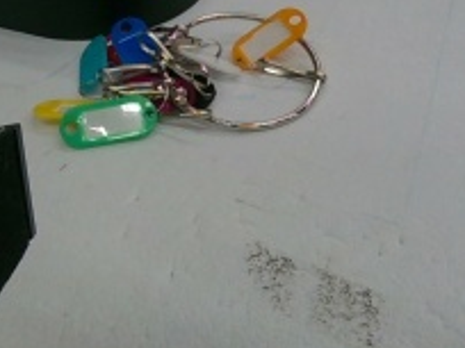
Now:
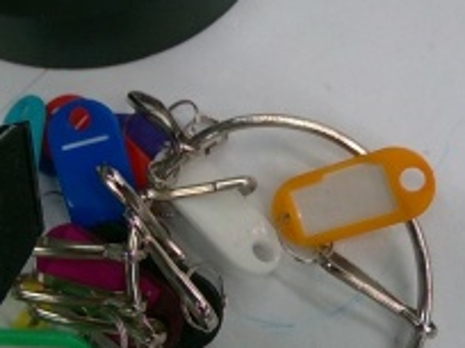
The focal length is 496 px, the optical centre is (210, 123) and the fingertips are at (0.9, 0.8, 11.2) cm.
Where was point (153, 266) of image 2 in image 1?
[174, 73]
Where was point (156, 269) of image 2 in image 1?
[176, 75]
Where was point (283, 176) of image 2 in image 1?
[234, 41]
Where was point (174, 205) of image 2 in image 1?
[180, 53]
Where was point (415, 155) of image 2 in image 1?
[294, 10]
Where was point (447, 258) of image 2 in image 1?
[328, 54]
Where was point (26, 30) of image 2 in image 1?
[82, 10]
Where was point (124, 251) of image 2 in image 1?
[158, 65]
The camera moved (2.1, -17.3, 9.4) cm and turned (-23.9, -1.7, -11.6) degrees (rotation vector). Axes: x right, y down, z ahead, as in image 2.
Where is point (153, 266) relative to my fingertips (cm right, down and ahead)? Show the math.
Same point in image 1: (174, 73)
Lens distortion: small
With the camera's turn undone = (174, 73) rotated by (23.9, 1.7, 11.6) degrees = (220, -164)
Disparity in y = -164 − 266 = -430 px
Pixels from centre = -164 − 123 = -287 px
Depth = (focal length × move down − pixels from centre × move ahead) / disparity = (496 × (-17.3) − (-287) × 9.4) / (-430) = (-8580.8 − (-2697.8)) / (-430) = -5883 / (-430) = 13.7 cm
Right of the camera = (x − centre x) × depth / focal length = (153 − 210) × 13.7 / 496 = -1.6 cm
Down from the camera = (y − centre y) × depth / focal length = (266 − 123) × 13.7 / 496 = 3.9 cm
From the fingertips = (right, down, depth) − fingertips = (-1.6, 3.9, 13.7) − (0.9, 0.8, 11.2) = (-2.5, 3.1, 2.5) cm
Would closing now pinch that exact spot? no
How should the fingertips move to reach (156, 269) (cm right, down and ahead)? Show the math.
Same point in image 1: (176, 75)
Lens distortion: small
With the camera's turn undone = (176, 75) rotated by (23.9, 1.7, 11.6) degrees = (222, -161)
Disparity in y = -161 − 269 = -430 px
Pixels from centre = -161 − 123 = -284 px
Depth = (focal length × move down − pixels from centre × move ahead) / disparity = (496 × (-17.3) − (-284) × 9.4) / (-430) = (-8580.8 − (-2669.6)) / (-430) = -5911.2 / (-430) = 13.7 cm
Right of the camera = (x − centre x) × depth / focal length = (156 − 210) × 13.7 / 496 = -1.5 cm
Down from the camera = (y − centre y) × depth / focal length = (269 − 123) × 13.7 / 496 = 4.0 cm
From the fingertips = (right, down, depth) − fingertips = (-1.5, 4.0, 13.7) − (0.9, 0.8, 11.2) = (-2.4, 3.2, 2.5) cm
Would closing now pinch that exact spot? no
